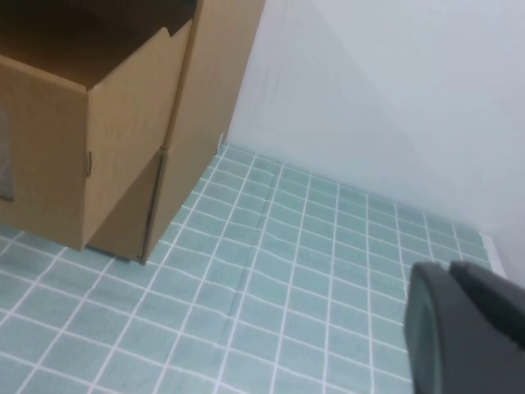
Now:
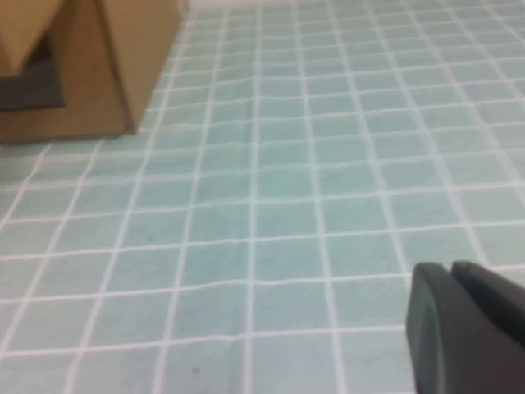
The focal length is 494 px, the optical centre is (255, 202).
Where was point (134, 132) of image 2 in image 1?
[142, 263]
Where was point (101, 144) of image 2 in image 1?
[112, 262]
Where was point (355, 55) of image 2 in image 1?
[340, 259]
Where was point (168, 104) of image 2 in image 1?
[178, 242]
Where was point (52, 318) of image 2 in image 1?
out of view
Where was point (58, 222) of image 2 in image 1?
[55, 333]
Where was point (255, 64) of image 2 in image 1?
[260, 230]
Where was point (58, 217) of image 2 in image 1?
[56, 327]
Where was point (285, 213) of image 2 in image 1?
out of view
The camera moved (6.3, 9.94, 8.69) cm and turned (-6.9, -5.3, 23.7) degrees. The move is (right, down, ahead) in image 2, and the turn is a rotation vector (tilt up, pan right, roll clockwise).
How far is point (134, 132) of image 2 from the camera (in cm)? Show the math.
Match in image 1: (142, 263)
Lens distortion: small
With the camera's turn undone = (142, 263) rotated by (6.9, 5.3, -23.7) degrees = (210, 234)
Disparity in y = 234 - 132 = 102 px
Pixels from centre = 234 - 202 = 32 px
Depth = (focal length * move down - pixels from centre * move ahead) / disparity = (494 * 9.94 - 32 * 8.69) / 102 = (4910.36 - 278.08) / 102 = 4632.28 / 102 = 45.4 cm
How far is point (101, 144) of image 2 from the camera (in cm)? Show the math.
Match in image 1: (112, 262)
Lens distortion: small
With the camera's turn undone = (112, 262) rotated by (6.9, 5.3, -23.7) degrees = (184, 245)
Disparity in y = 245 - 144 = 101 px
Pixels from centre = 245 - 202 = 43 px
Depth = (focal length * move down - pixels from centre * move ahead) / disparity = (494 * 9.94 - 43 * 8.69) / 101 = (4910.36 - 373.67) / 101 = 4536.69 / 101 = 44.9 cm
